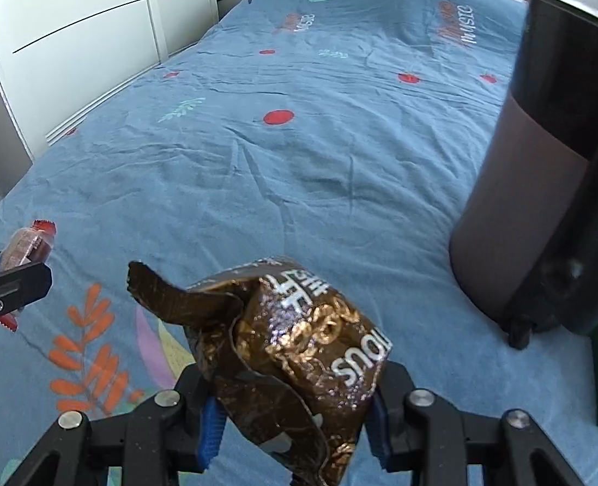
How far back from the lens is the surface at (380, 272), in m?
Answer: Approximately 0.26 m.
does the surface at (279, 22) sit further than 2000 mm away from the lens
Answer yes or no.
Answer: No.
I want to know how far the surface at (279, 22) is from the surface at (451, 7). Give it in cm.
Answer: Approximately 58 cm.
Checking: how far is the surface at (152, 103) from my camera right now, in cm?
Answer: Approximately 57 cm.
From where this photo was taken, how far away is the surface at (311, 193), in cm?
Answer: Approximately 34 cm.
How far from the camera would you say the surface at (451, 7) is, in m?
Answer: Approximately 0.77 m.
